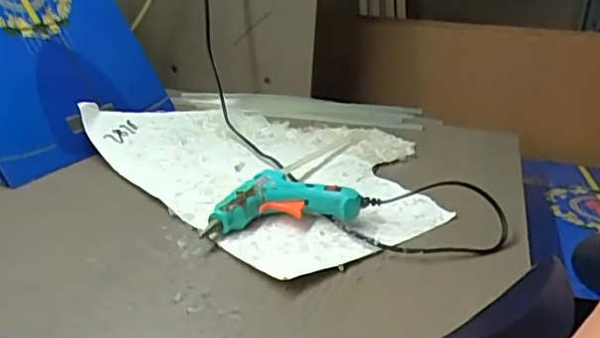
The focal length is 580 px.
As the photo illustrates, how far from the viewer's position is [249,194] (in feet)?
1.658

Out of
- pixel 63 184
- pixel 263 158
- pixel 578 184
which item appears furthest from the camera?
pixel 578 184

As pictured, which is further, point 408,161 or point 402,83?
point 402,83

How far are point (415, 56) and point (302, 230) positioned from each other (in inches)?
24.67

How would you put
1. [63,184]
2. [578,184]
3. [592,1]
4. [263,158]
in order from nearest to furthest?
[63,184], [263,158], [578,184], [592,1]

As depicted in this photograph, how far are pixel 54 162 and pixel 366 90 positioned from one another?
24.89 inches

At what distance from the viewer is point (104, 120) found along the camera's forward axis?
683 mm

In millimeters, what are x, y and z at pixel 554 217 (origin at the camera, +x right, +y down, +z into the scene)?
(313, 60, 725)

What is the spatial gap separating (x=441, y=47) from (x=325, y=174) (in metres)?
0.509

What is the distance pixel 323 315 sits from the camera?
1.330ft

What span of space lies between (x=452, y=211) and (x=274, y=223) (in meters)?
0.175

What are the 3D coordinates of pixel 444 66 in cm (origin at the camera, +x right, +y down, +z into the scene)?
(25.5, -18.2, 103.6)

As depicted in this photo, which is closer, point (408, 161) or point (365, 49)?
point (408, 161)

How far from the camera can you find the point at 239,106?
0.861m

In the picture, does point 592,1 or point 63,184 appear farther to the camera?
point 592,1

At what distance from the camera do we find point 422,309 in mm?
420

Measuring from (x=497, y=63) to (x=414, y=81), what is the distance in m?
0.148

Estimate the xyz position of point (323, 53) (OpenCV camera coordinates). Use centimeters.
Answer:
(4.1, -19.9, 100.3)

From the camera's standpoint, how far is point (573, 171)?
0.874 m

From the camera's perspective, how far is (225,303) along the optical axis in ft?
1.316

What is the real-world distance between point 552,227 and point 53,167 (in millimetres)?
575

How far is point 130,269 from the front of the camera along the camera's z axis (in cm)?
43.8

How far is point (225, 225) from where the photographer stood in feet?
1.589
